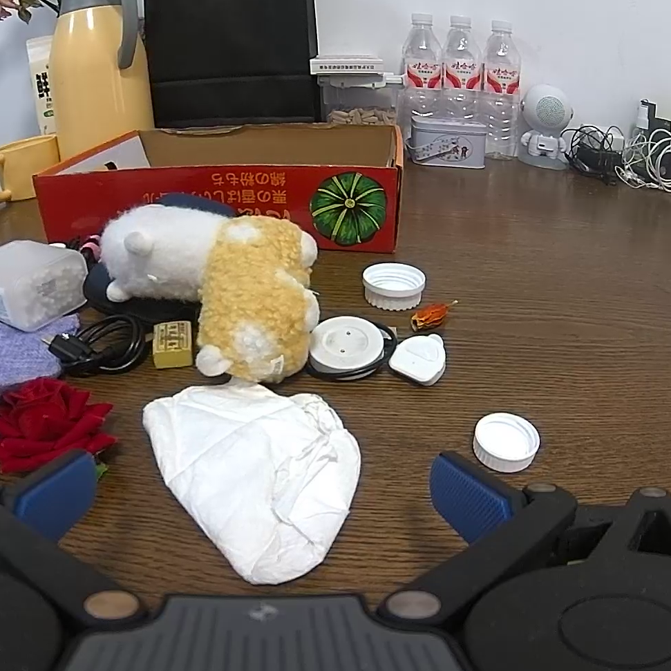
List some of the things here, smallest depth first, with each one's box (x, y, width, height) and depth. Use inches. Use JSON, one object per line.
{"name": "white cloth", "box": [143, 382, 217, 202], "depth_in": 7.6}
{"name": "white plastic lid", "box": [473, 413, 67, 60], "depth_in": 7.9}
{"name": "plush toy", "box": [196, 216, 123, 166], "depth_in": 9.3}
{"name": "plush toy", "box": [100, 204, 129, 98], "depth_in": 10.5}
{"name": "black cable", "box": [303, 321, 96, 61], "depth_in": 10.7}
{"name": "white plastic lid", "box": [310, 316, 74, 56], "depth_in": 10.7}
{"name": "small yellow box", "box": [152, 321, 41, 48], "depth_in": 10.9}
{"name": "black cable", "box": [48, 314, 101, 62], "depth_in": 11.0}
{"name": "red cardboard box", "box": [34, 124, 369, 128], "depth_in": 14.8}
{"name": "clear plastic bottle", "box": [483, 20, 38, 139], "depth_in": 25.5}
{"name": "clear plastic container", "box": [318, 74, 84, 51], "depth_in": 25.8}
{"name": "clear plastic bottle", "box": [442, 15, 40, 104], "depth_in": 26.1}
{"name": "clear plastic bottle", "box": [401, 13, 41, 76], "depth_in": 26.7}

